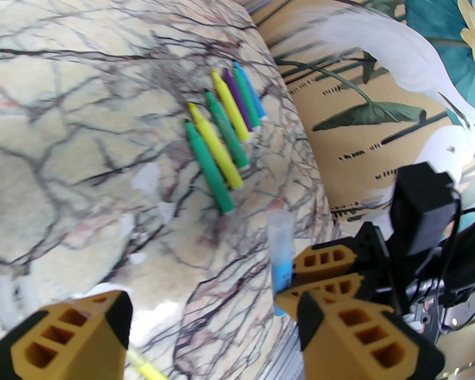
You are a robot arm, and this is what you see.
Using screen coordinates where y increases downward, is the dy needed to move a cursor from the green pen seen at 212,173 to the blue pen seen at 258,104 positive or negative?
negative
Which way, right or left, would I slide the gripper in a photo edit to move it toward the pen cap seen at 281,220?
right
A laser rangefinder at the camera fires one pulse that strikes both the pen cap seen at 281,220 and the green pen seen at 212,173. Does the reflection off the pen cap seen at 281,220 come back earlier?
yes
